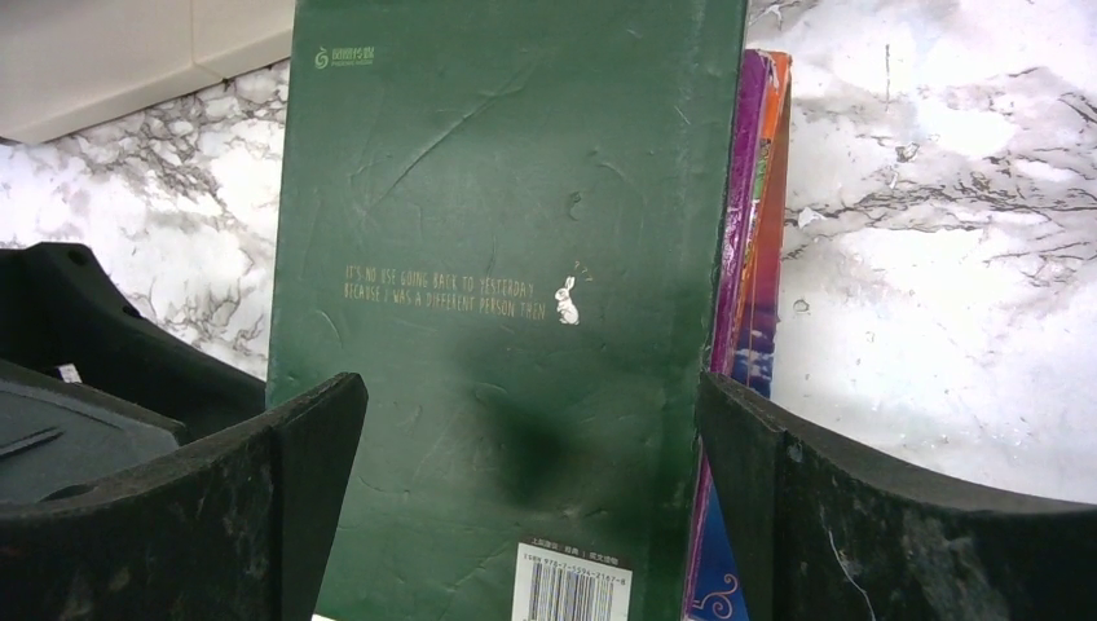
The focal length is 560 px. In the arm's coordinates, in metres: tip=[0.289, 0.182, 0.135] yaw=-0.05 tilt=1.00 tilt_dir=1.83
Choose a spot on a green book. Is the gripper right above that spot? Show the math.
Green book: pixel (509, 132)
Where the gripper would land: (551, 379)
Error right in the image ≈ -0.011 m
Error up in the image ≈ 0.074 m
Image right, in the arm's axes = (cos(yaw), sin(yaw)) = (cos(-0.05), sin(-0.05)) = (0.999, -0.050)
Image up, in the arm's axes = (-sin(yaw), cos(yaw)) = (0.050, 0.999)
Move = error right · image right + error up · image up = -0.011 · (0.999, -0.050) + 0.074 · (0.050, 0.999) = (-0.007, 0.074) m
Target = tip + move = (0.289, 0.182) + (-0.007, 0.074) = (0.282, 0.256) m
Distance to move = √((-0.007)² + 0.074²) = 0.074 m
Lined up (within 0.02 m)? 0.074 ≥ 0.02, so no
